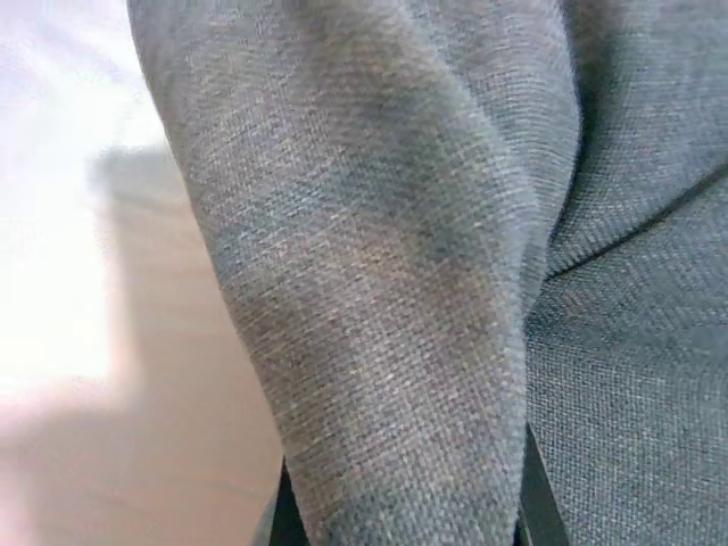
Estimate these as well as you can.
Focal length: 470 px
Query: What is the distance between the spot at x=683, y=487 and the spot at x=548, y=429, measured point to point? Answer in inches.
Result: around 1.0 in
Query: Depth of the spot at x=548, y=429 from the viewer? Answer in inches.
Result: around 3.4 in
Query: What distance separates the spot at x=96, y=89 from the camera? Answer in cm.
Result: around 31.4 cm
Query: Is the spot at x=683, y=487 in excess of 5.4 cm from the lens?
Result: yes
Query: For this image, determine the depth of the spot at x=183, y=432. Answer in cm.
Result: around 18.0 cm
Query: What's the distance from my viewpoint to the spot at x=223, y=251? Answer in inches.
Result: around 2.8 in
